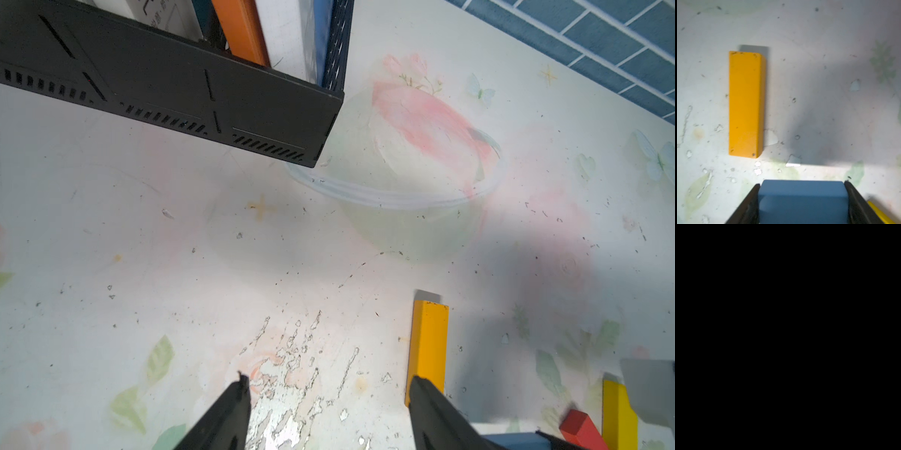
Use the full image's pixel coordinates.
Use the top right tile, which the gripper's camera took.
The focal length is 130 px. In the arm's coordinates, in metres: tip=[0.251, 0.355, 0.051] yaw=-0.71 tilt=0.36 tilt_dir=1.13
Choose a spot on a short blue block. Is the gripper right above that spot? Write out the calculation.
Short blue block: pixel (803, 201)
Spot straight below the gripper: (799, 186)
Error right in the image ~ 0.005 m
Error up in the image ~ 0.005 m, after correcting for the viewing angle (in raw pixels, the point is below the landing spot)
Image right, in the arm's axes = (cos(yaw), sin(yaw)) = (cos(-0.71), sin(-0.71)) = (0.758, -0.652)
Image up, in the arm's axes = (-sin(yaw), cos(yaw)) = (0.652, 0.758)
Move = error right * image right + error up * image up = 0.005 * (0.758, -0.652) + 0.005 * (0.652, 0.758) = (0.007, 0.001) m
Goal = tip + move = (0.251, 0.355) + (0.007, 0.001) = (0.258, 0.356) m
Length of the move = sqrt(0.007**2 + 0.001**2) = 0.007 m
Lined up (within 0.02 m)? 0.007 < 0.02, so yes
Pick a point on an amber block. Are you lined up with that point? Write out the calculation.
Amber block: pixel (745, 102)
Spot straight below the gripper: (799, 186)
Error right in the image ~ -0.051 m
Error up in the image ~ 0.058 m
Image right, in the arm's axes = (cos(yaw), sin(yaw)) = (cos(-0.71), sin(-0.71)) = (0.758, -0.652)
Image up, in the arm's axes = (-sin(yaw), cos(yaw)) = (0.652, 0.758)
Move = error right * image right + error up * image up = -0.051 * (0.758, -0.652) + 0.058 * (0.652, 0.758) = (-0.001, 0.077) m
Goal = tip + move = (0.251, 0.355) + (-0.001, 0.077) = (0.250, 0.432) m
Length of the move = sqrt((-0.001)**2 + 0.077**2) = 0.077 m
Lined up (within 0.02 m)? 0.077 >= 0.02, so no
